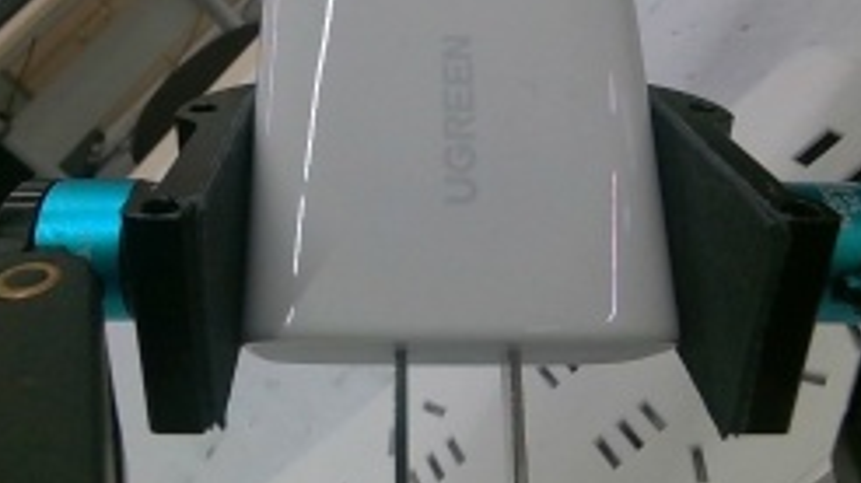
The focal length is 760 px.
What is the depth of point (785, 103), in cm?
20.4
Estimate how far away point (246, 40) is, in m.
1.175
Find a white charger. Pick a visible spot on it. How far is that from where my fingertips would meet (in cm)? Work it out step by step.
Where the fingertips would meet: pixel (446, 149), depth ~ 11.2 cm
White charger: pixel (456, 232), depth ~ 8.5 cm
Ahead = object depth - fingertip depth = 8.5 - 11.2 = -2.7 cm
Right of the fingertips ~ -0.1 cm
Down from the fingertips ~ 0.9 cm
Total distance = sqrt(ahead**2 + right**2 + down**2) = sqrt((-2.7)**2 + (-0.1)**2 + 0.9**2) = 2.8 cm
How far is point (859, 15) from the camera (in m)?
0.251
